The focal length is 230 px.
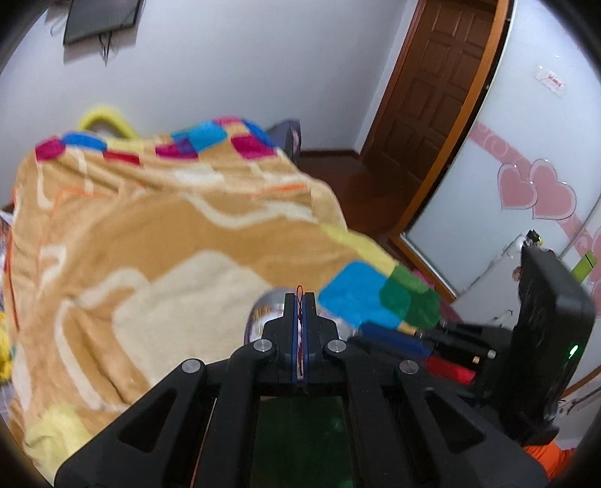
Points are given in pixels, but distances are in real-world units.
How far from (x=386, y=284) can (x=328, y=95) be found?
1653 mm

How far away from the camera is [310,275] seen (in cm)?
27.3

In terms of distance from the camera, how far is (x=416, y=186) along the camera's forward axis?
1.671 metres

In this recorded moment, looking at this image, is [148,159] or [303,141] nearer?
[148,159]

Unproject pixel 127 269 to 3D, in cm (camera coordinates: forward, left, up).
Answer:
(20.1, 19.1, -3.0)

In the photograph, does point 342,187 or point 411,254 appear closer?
point 411,254

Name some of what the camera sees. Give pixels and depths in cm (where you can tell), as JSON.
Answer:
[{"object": "thin dark red cord", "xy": [299, 296]}, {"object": "blanket", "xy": [131, 225], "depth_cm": 22.6}]

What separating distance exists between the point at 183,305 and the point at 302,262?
148mm

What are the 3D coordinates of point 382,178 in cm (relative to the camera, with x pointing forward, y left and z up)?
(194.7, -73.4, 57.7)

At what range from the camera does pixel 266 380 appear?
0.068 metres

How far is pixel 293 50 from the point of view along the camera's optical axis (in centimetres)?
105.7

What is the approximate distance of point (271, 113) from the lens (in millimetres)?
1354

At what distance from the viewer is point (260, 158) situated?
0.587 meters

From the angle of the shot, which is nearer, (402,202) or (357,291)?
(357,291)

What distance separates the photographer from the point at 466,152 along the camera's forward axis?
32.08 inches

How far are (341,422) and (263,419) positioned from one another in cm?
6.7

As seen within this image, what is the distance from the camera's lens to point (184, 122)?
42.09 inches

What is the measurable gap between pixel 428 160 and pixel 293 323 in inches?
72.73
